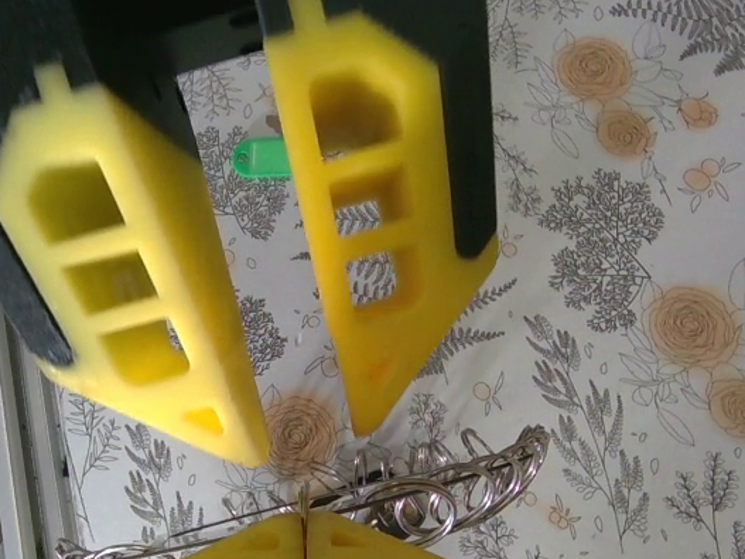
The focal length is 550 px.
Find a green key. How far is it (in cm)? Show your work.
Location: (259, 157)
Edges: (260, 137), (262, 177)
Size in pixels = √((262 - 260)² + (177 - 137)²) = 40 px
True size ≈ 2.2 cm
Distance = focal length × true size / size in pixels = 550 × 2.2 / 40 = 30.2 cm
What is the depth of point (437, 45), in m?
0.065
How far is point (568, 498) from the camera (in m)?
0.246
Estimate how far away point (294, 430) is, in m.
0.265
